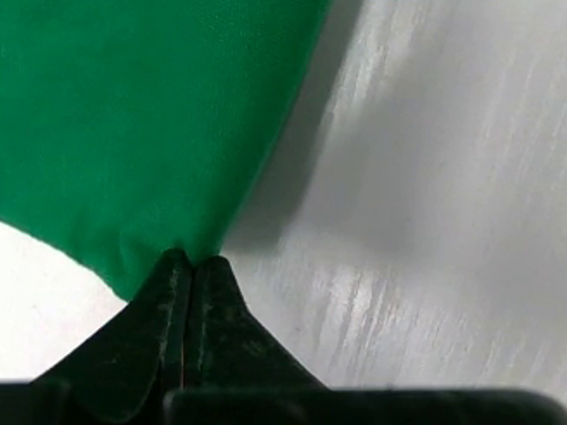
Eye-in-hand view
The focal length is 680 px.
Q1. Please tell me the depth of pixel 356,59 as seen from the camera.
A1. Roughly 14.7 cm.

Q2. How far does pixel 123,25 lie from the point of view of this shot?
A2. 15.7 cm, roughly.

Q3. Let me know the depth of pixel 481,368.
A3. Close to 16.1 cm.

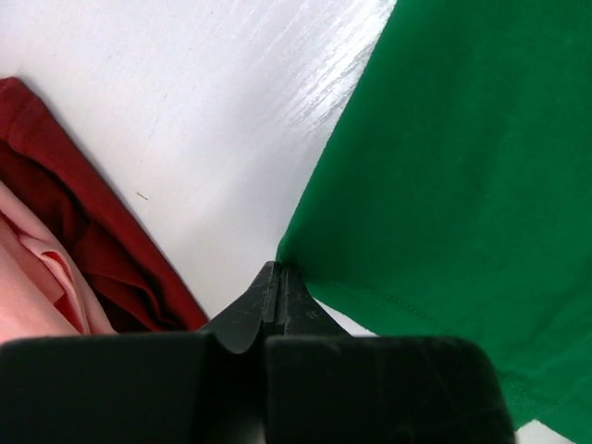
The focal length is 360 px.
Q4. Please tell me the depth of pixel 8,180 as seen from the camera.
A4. Roughly 16.3 cm.

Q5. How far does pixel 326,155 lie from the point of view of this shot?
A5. 12.6 cm, roughly.

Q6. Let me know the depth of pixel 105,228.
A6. Close to 18.1 cm.

